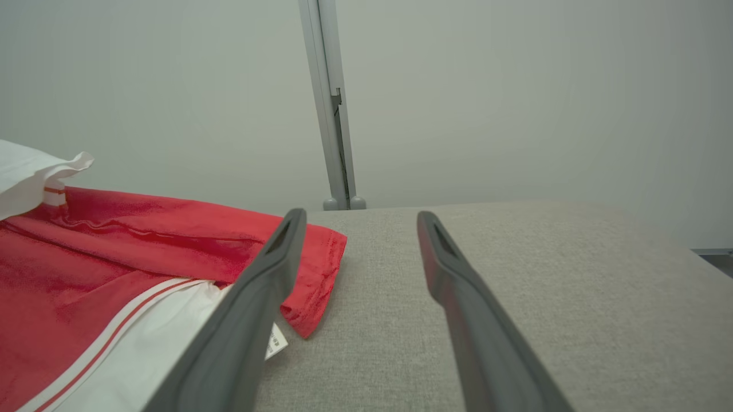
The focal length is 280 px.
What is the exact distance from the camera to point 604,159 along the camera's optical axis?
0.601 metres

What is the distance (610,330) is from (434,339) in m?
0.130

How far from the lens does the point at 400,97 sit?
0.584m

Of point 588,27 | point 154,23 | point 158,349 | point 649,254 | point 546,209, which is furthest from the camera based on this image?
point 154,23

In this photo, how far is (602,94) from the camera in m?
0.542

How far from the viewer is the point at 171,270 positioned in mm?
242

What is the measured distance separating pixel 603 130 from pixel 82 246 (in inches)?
33.25

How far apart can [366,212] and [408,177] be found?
283 millimetres

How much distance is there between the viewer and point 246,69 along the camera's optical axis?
583 millimetres

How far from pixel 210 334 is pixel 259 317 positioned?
11mm

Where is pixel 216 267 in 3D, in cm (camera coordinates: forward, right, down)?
(25.1, -13.4, 5.9)

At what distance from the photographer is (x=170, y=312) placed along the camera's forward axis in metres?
0.218

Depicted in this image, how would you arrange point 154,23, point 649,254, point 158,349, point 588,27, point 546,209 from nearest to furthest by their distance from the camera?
1. point 158,349
2. point 649,254
3. point 546,209
4. point 588,27
5. point 154,23

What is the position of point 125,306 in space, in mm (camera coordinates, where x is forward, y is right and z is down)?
(218, -193, 85)

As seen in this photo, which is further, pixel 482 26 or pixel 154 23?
pixel 154 23

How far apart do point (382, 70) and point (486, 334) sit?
583mm

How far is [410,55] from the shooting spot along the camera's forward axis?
547 mm

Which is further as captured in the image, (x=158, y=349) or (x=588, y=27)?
(x=588, y=27)

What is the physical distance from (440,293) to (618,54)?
699mm

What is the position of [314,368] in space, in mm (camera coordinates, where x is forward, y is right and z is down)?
(193, -35, 117)

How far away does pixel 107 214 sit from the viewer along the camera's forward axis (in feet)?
0.826

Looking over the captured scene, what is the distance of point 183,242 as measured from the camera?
25.3 cm

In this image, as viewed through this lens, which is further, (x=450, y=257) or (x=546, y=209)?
(x=546, y=209)
